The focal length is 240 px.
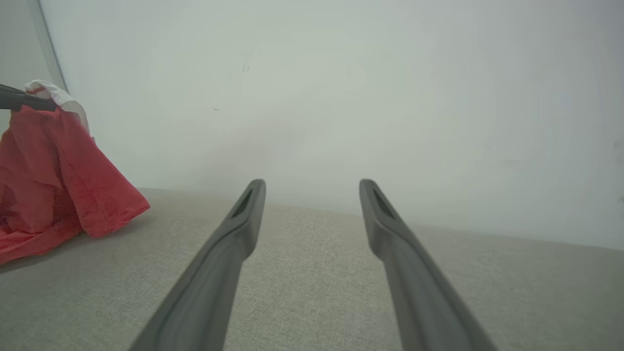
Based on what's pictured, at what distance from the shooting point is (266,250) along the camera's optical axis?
1.027 ft

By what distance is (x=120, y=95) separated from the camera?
69.2 centimetres

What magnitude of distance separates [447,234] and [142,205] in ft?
1.544

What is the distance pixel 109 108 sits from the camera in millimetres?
727

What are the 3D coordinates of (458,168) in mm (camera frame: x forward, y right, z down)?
(466, 288, -9)

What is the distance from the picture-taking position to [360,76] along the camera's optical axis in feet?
1.525

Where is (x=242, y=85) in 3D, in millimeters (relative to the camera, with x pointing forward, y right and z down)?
(555, -164, -207)

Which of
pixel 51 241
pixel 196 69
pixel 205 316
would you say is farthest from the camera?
pixel 196 69

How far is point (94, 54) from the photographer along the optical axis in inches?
26.20

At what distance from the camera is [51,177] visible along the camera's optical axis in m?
0.308

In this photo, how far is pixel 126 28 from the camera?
0.601m

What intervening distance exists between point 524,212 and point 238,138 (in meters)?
0.646

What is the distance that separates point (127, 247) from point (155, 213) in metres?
0.104

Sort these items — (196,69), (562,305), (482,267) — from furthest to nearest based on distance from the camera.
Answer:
1. (196,69)
2. (482,267)
3. (562,305)

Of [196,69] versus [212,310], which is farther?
[196,69]

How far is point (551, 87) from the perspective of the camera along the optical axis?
374mm

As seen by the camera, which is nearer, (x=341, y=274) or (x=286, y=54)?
(x=341, y=274)

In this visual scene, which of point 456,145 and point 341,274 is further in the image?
point 456,145

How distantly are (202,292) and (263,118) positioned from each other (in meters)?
0.536

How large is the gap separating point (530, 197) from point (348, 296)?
436 millimetres

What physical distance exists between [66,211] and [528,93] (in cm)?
76.5

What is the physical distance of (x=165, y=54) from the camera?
1.942ft

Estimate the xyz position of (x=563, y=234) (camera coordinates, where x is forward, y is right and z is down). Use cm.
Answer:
(44.2, 49.2, 12.0)
